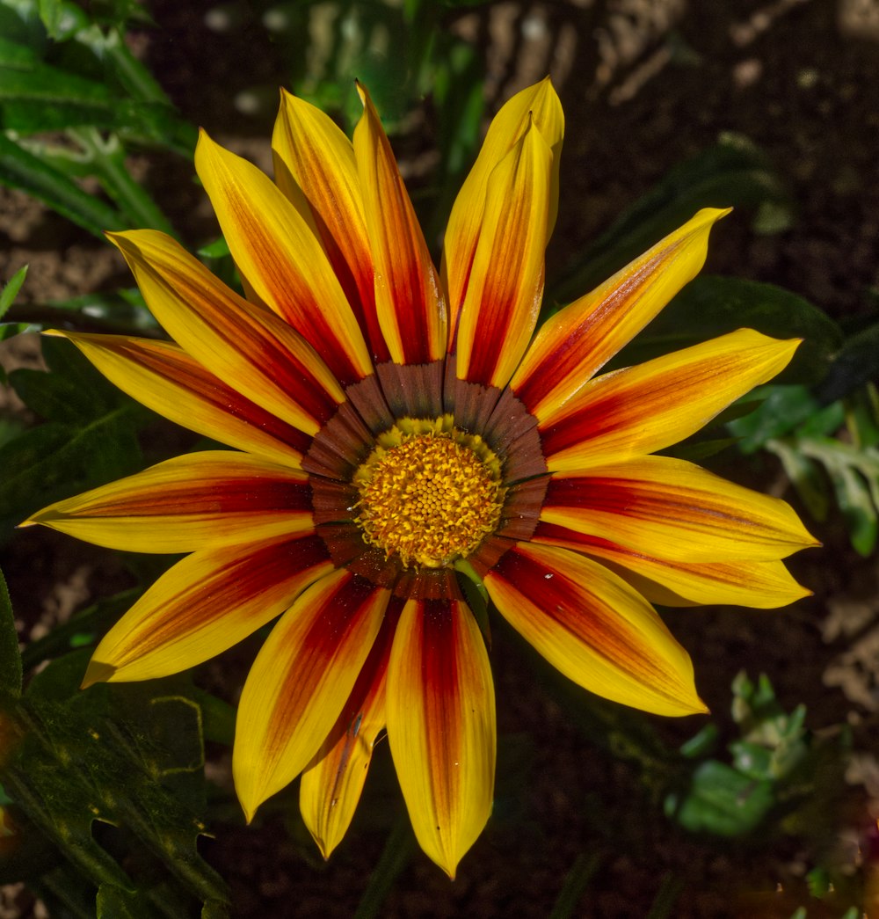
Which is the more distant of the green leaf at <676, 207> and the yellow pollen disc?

the green leaf

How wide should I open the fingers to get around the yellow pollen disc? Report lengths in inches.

0.6 inches

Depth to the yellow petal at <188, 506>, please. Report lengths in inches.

5.7 inches

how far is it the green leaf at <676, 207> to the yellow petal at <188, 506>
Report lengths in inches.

3.1 inches

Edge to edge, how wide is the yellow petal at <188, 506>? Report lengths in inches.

0.4 inches

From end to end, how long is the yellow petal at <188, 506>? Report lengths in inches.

1.1 inches

